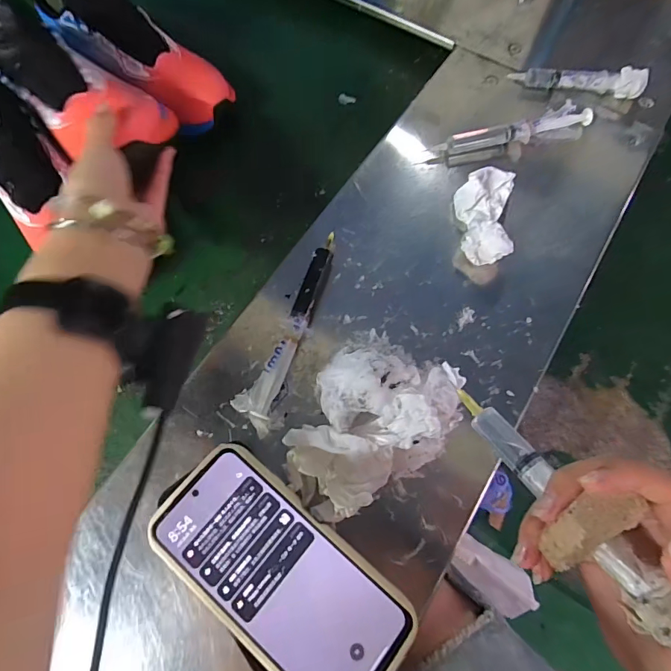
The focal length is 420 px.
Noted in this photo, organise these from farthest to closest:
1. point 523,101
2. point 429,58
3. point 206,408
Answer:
point 429,58, point 523,101, point 206,408

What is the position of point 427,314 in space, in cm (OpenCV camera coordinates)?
(7.8, -1.7, 35.9)

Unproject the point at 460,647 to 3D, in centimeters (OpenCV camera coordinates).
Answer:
(9.8, 24.5, 33.2)

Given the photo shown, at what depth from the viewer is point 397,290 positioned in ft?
1.20

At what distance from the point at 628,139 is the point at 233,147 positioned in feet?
1.36

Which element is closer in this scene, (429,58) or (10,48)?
(10,48)

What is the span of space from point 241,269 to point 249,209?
7.4cm

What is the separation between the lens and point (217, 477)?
28.8cm

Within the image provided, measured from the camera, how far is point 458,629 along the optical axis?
1.120ft

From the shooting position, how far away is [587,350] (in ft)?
3.57

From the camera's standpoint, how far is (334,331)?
352 millimetres

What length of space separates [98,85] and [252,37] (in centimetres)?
25.4

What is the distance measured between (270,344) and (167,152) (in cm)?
18.6

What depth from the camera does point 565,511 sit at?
189 mm

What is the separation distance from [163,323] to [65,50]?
11.01 inches

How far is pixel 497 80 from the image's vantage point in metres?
0.46

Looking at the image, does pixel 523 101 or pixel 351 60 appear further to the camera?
pixel 351 60

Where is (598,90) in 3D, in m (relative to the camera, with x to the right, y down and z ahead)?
(0.272, -0.253, 0.438)

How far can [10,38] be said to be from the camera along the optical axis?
335mm

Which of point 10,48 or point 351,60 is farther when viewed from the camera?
point 351,60

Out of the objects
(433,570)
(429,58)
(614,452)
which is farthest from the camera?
(614,452)

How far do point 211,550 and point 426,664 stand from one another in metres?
0.19

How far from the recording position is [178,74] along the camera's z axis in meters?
0.44
